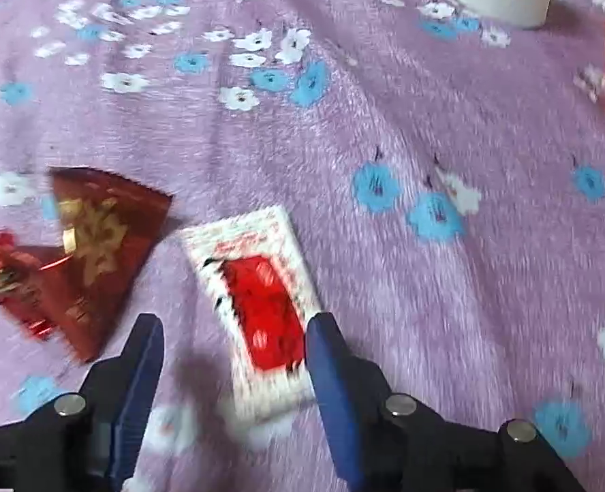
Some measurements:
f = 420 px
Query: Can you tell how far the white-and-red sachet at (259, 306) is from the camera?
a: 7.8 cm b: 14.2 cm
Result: b: 14.2 cm
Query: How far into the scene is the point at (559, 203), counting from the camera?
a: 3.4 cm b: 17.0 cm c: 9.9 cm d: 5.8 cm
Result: b: 17.0 cm
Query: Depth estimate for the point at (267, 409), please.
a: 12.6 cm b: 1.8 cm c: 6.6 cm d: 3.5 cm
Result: a: 12.6 cm
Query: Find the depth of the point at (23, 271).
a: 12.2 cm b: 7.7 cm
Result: a: 12.2 cm
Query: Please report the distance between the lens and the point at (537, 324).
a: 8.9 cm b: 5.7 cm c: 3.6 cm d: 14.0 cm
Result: d: 14.0 cm
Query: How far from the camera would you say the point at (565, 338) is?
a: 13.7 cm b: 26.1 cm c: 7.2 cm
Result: a: 13.7 cm
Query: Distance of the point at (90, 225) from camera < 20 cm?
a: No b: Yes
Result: b: Yes
